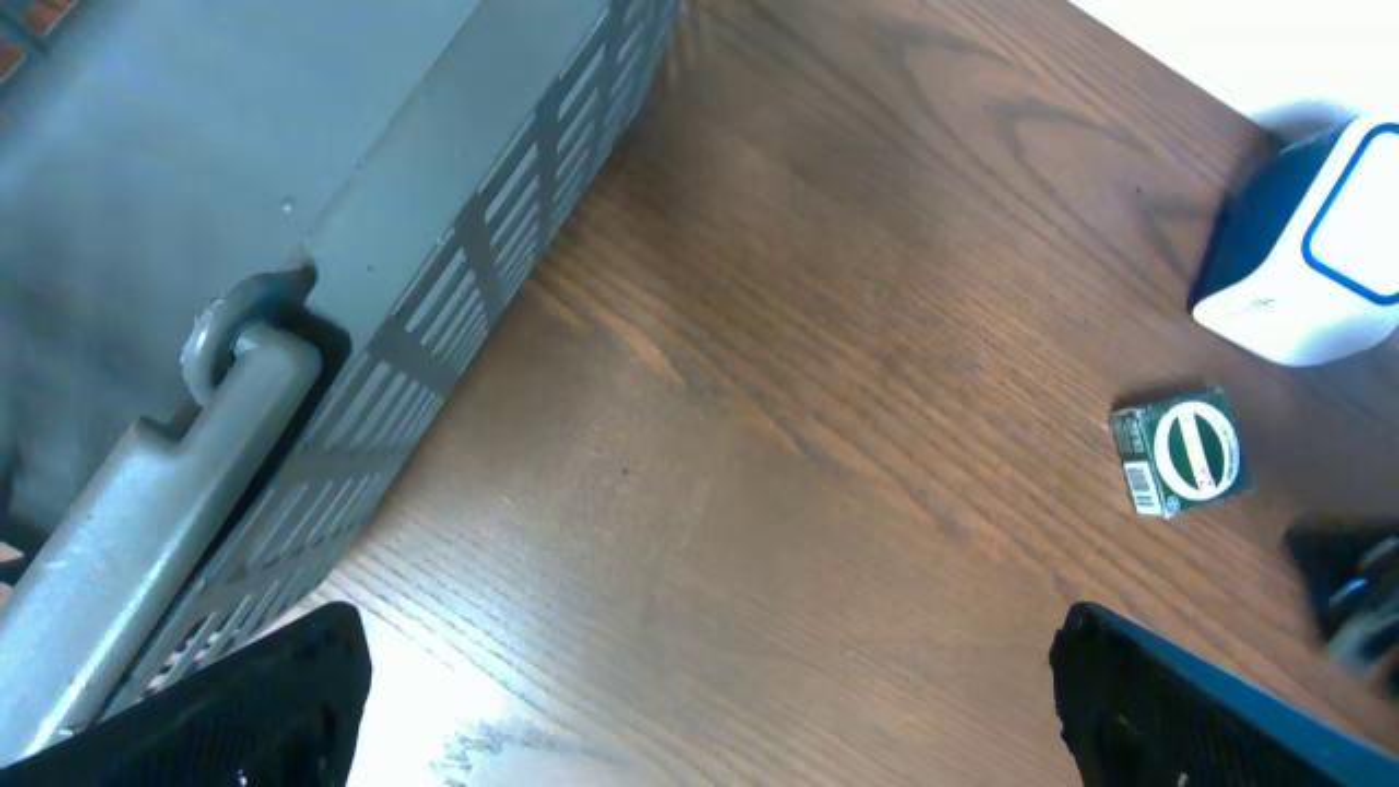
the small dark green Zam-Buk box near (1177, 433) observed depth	41 centimeters
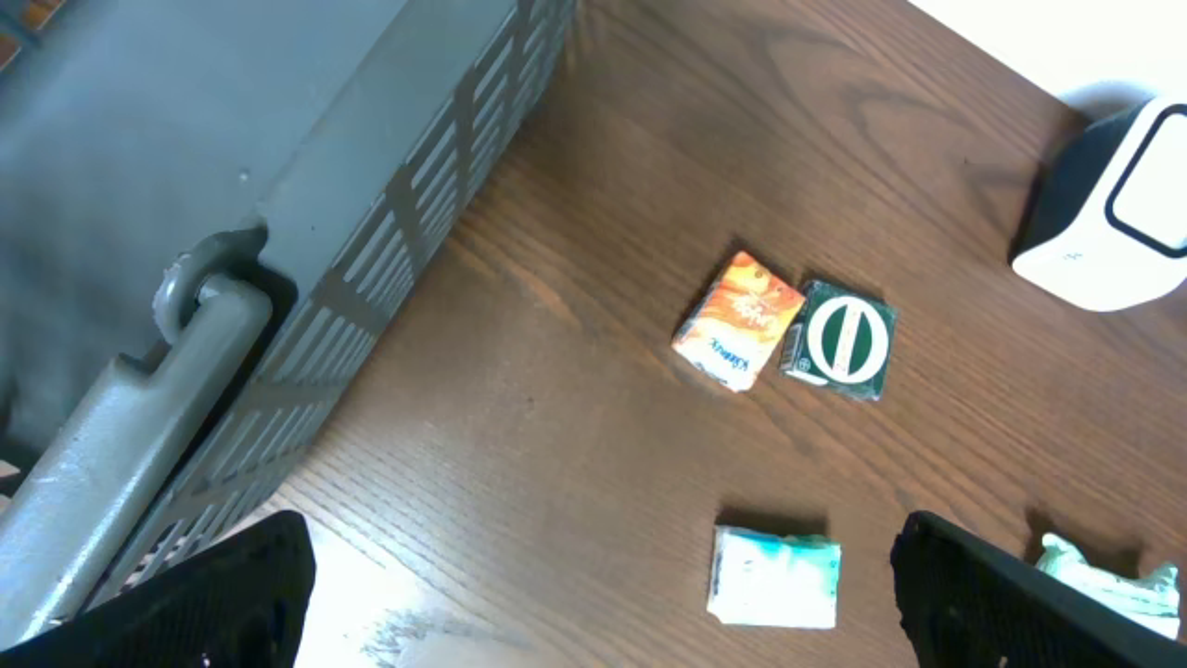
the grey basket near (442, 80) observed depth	18 centimeters
